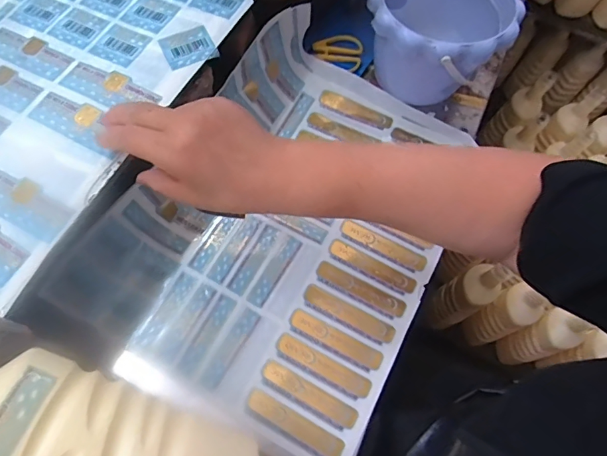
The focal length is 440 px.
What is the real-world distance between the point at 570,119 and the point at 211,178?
3.366ft

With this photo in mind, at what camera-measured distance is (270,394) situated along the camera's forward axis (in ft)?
1.318

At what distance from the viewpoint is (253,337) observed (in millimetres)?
423

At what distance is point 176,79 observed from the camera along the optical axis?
15.42 inches

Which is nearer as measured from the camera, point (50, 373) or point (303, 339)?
point (50, 373)

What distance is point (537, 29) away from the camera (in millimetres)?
1155

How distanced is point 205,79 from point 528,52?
42.31 inches

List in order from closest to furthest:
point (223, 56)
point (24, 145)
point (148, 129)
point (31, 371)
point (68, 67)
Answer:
point (31, 371), point (148, 129), point (24, 145), point (68, 67), point (223, 56)

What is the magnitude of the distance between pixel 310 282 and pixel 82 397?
0.246 m

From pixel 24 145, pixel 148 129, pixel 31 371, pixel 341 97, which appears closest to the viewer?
pixel 31 371

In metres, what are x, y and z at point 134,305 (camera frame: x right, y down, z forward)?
(-0.170, 0.078, 0.424)

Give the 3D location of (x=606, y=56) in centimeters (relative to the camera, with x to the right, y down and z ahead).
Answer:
(70.4, -40.1, 113.4)

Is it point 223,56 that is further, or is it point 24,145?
point 223,56

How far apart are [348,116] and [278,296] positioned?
24.8cm

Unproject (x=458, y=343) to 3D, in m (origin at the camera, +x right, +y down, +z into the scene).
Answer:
(0.338, 0.258, 1.019)

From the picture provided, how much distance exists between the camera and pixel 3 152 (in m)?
0.349

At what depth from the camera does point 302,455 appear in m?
0.383

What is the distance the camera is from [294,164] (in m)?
0.328

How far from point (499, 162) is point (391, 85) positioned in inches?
9.68

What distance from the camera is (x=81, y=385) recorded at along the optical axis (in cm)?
26.1

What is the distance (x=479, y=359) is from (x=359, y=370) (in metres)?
0.682

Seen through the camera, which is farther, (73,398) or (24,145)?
(24,145)

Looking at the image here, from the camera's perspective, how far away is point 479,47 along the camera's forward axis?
0.465 metres
